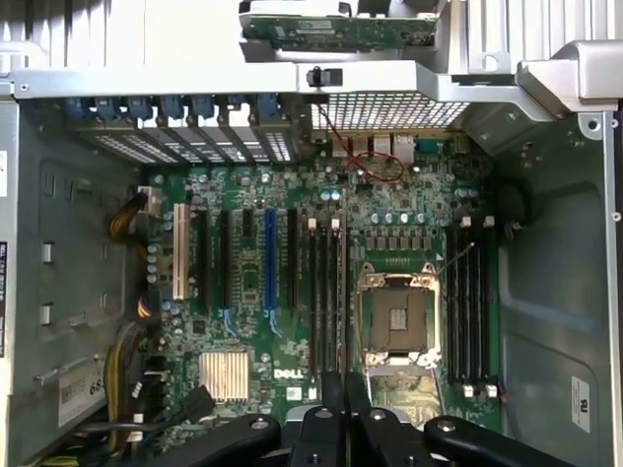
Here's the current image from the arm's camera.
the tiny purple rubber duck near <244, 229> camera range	Not in view.
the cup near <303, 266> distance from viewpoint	Not found.
deeper of point <321, 310> and point <24, 176>	Point <321, 310>.
distant one of the socket near <399, 322>, point <587, 290>	The socket near <399, 322>.
point <436, 255> depth from viewpoint	358 mm.
